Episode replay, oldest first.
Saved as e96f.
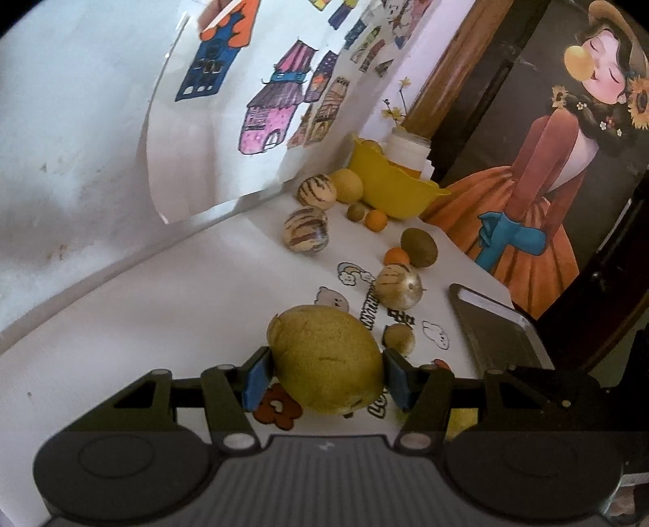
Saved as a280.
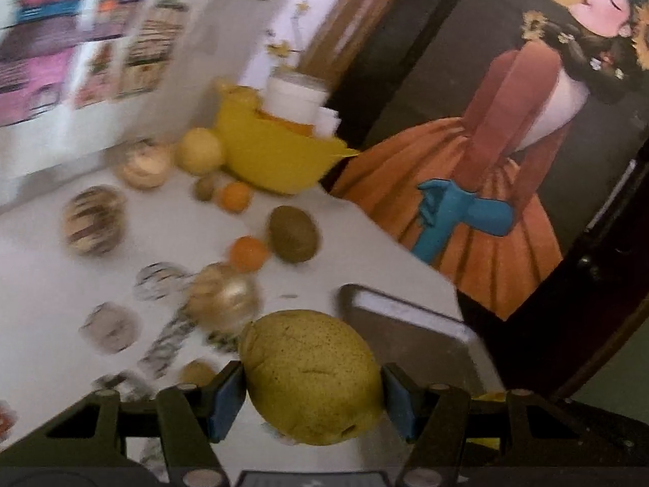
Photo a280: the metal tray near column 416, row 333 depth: 0.400 metres
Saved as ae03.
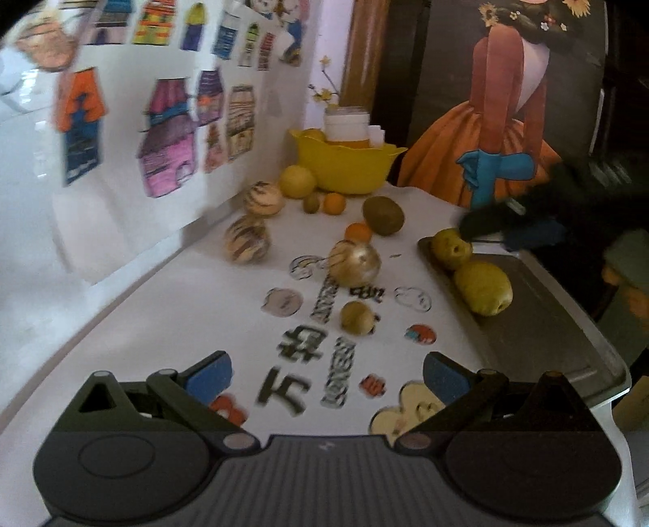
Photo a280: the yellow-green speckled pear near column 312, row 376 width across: 0.050 metres
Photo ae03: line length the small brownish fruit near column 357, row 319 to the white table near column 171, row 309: 0.156 metres
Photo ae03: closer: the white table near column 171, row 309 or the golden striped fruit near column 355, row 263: the white table
